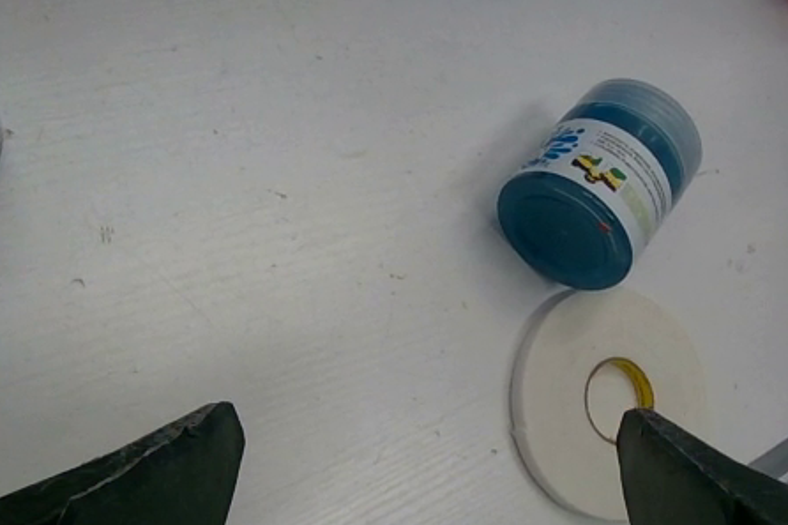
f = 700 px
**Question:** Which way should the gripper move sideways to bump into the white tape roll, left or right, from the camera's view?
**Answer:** Right.

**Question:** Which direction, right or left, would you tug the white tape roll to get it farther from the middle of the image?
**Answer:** Right.

